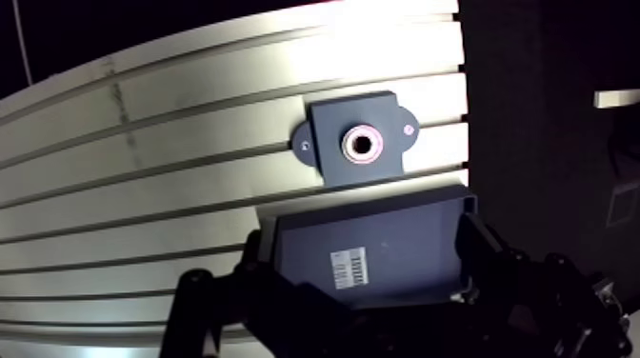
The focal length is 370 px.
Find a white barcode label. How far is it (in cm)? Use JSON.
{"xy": [350, 268], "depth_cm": 38.5}
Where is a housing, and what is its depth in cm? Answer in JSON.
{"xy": [329, 162], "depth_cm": 31.8}
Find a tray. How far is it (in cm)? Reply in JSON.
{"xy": [410, 233], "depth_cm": 37.2}
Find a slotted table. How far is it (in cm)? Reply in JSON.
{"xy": [143, 143], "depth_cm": 33.0}
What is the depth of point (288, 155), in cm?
34.1
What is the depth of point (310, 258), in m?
0.378
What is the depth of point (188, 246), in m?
0.375
